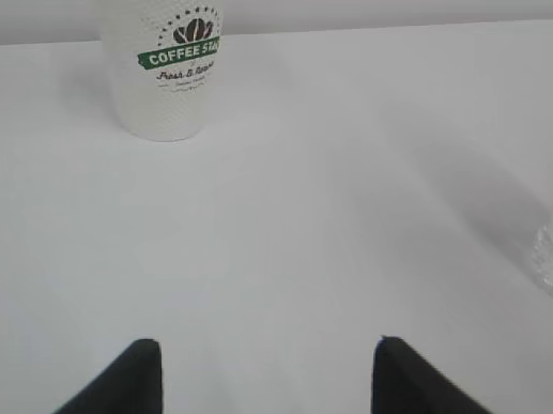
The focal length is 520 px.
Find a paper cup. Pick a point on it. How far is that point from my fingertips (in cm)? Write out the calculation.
Where the fingertips would meet: at (267, 378), depth ≈ 12.0 cm
Paper cup: at (162, 43), depth ≈ 28.7 cm
Ahead = object depth - fingertip depth = 28.7 - 12.0 = 16.7 cm
Right of the fingertips ≈ -5.4 cm
Down from the fingertips ≈ -13.8 cm
Distance = sqrt(ahead^2 + right^2 + down^2) = sqrt(16.7^2 + (-5.4)^2 + (-13.8)^2) = 22.3 cm
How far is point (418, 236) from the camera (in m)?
0.298
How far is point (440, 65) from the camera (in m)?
0.464
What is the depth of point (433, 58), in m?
0.473
